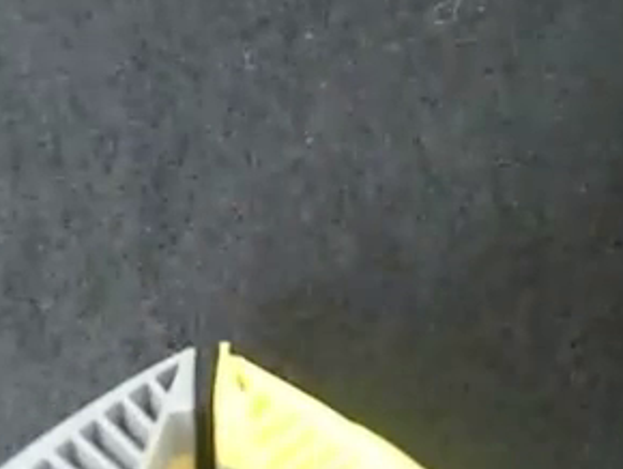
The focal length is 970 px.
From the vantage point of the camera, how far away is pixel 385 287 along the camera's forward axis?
13.7cm

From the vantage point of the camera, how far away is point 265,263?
138mm

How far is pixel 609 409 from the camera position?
13.5cm

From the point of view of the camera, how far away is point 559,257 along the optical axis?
0.137 metres

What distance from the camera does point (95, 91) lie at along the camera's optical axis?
0.463 ft

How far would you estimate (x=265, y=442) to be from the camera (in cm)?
10.8

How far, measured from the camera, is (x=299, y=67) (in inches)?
5.52

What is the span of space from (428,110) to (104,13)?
49mm

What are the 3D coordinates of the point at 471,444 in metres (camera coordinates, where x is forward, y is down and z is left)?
(0.135, 0.029, -0.022)

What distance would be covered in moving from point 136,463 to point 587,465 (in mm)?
63

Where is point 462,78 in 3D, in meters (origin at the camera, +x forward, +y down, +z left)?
(0.139, -0.022, -0.021)

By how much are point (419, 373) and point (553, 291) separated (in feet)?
0.070

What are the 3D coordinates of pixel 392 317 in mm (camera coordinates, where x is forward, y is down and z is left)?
(137, 12, -11)

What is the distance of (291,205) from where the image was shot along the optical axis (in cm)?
13.9

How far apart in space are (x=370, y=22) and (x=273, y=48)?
14 millimetres

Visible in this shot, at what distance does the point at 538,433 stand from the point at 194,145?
62mm

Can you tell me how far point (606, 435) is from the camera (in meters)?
0.134

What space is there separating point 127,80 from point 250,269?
0.033 meters
